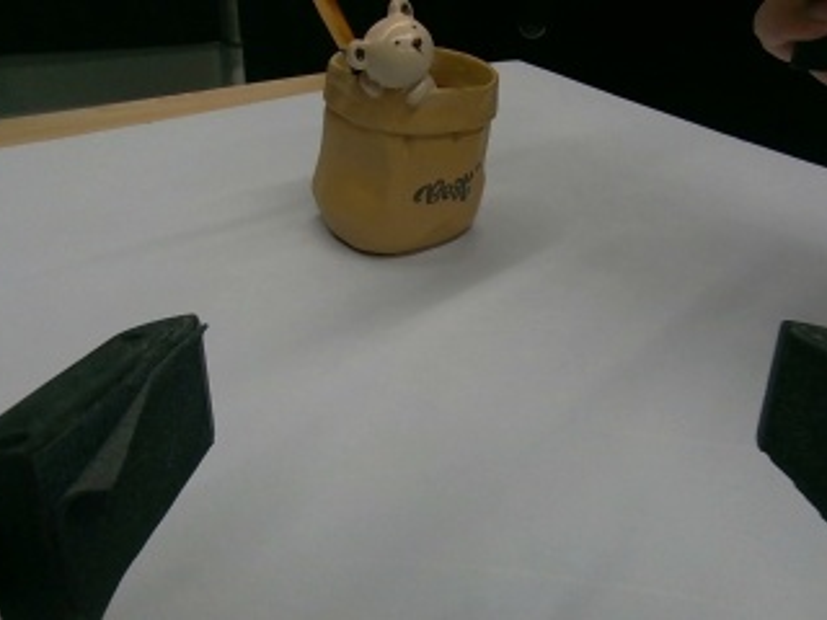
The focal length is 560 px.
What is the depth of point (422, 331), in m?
0.23
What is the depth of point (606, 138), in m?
0.44
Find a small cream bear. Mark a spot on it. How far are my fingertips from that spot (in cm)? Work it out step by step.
Where the fingertips would meet: at (475, 347), depth ≈ 11.4 cm
Small cream bear: at (394, 47), depth ≈ 20.5 cm
Ahead = object depth - fingertip depth = 20.5 - 11.4 = 9.1 cm
Right of the fingertips ≈ -2.2 cm
Down from the fingertips ≈ -10.4 cm
Straight-line distance = √(ahead² + right² + down²) = √(9.1² + (-2.2)² + (-10.4)²) = 14.0 cm
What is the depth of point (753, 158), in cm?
43.8
